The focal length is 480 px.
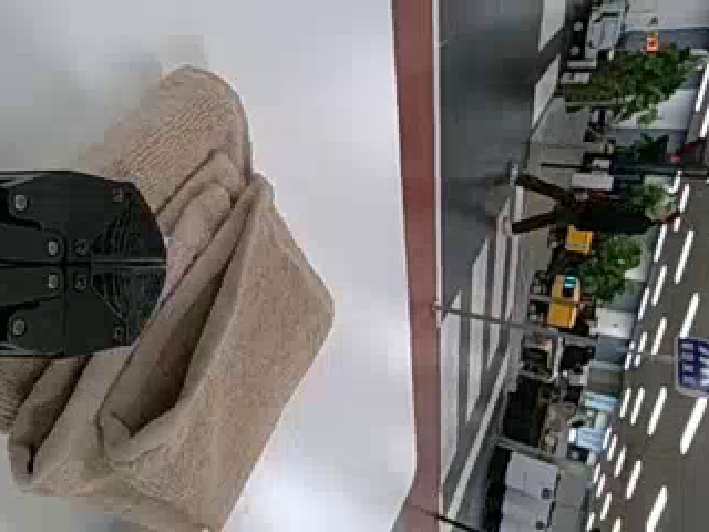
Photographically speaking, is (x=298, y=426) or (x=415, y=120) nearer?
(x=298, y=426)

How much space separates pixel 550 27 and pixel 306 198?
724.6cm

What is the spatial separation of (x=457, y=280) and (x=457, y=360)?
0.95 meters

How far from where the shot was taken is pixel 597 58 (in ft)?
27.27

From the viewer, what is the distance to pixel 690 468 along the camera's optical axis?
695.9 centimetres

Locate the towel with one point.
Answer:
(244, 355)

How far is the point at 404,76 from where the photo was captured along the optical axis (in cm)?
260.2

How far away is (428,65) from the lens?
288.5cm

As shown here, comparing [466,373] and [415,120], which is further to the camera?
[466,373]

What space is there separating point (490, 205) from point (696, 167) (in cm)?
275.7

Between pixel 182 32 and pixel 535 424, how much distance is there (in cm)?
966.7

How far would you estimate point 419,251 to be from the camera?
3.31 m

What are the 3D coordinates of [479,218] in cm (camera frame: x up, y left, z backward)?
(45.3, -117.8, -463.6)

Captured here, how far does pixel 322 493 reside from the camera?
52.8 centimetres

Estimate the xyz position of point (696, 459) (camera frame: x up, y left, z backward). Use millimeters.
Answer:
(-2638, -4636, -6763)

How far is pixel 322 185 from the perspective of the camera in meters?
0.40

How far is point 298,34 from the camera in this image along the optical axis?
1.115 feet
